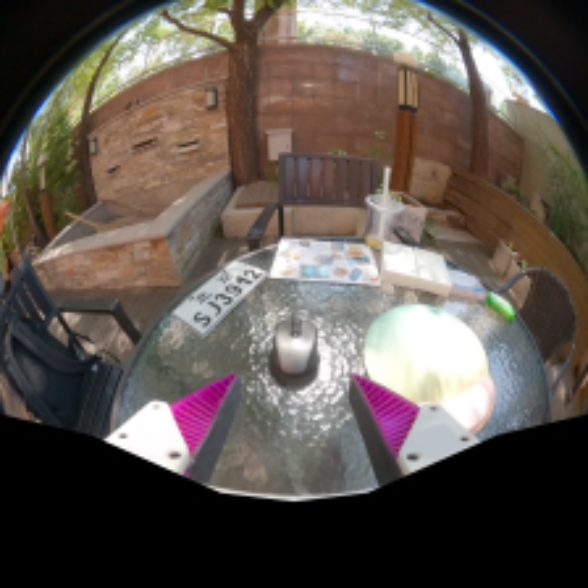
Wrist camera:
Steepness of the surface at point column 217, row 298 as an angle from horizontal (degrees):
1 degree
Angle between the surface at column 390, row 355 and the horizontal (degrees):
1 degree
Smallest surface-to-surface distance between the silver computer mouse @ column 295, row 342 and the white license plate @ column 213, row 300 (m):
0.10 m
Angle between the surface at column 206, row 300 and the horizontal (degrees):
0 degrees
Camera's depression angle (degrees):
41 degrees
